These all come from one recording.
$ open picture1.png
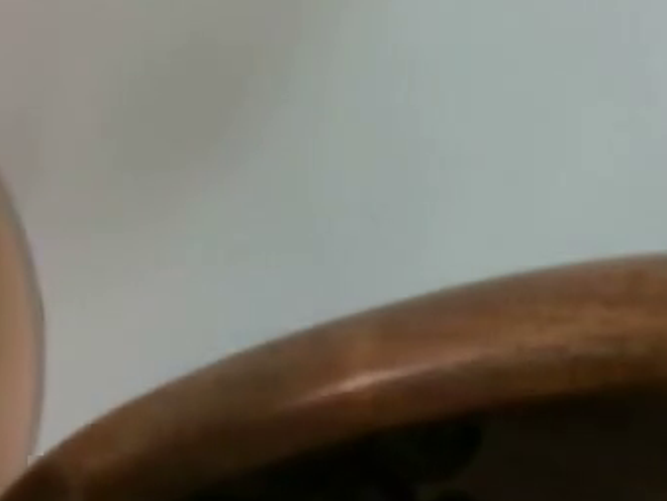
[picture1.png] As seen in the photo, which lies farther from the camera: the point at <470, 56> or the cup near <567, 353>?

The point at <470, 56>

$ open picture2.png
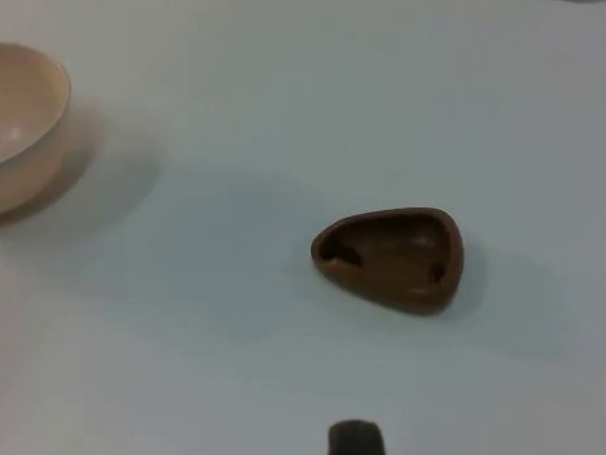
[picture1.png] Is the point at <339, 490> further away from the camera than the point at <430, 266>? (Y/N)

N

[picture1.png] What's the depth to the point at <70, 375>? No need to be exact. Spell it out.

Three hundred thirty-three millimetres

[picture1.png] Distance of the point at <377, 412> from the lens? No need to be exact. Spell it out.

One hundred eleven millimetres

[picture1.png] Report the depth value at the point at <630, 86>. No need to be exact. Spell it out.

Four hundred twenty-seven millimetres

